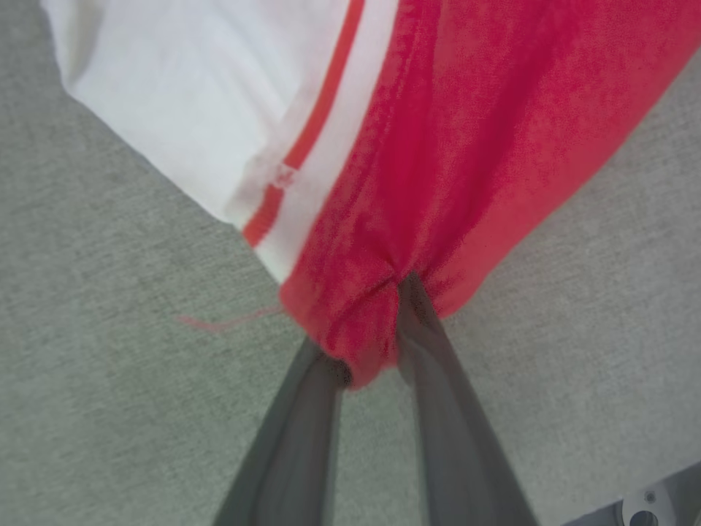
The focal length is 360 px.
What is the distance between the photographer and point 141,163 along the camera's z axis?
105 millimetres

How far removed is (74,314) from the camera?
11.3 centimetres

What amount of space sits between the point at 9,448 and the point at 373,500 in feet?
0.390

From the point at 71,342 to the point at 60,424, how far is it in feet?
0.093

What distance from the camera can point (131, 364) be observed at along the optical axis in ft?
0.374

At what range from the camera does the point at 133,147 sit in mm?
105

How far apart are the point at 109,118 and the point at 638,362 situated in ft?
0.584

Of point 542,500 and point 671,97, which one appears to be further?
point 542,500

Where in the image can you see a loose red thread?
[199,324]

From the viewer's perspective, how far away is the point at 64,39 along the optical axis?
0.336 ft

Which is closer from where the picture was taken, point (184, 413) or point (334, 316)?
point (334, 316)

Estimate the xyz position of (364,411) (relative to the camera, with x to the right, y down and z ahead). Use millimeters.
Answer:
(4, 46, 113)

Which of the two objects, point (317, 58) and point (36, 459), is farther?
point (36, 459)

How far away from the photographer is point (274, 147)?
101 millimetres

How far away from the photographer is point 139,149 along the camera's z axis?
0.105 m

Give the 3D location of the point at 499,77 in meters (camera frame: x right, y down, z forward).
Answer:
(0.041, -0.052, 0.093)

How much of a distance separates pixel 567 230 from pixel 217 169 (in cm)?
10.3

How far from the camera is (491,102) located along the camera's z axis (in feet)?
0.308
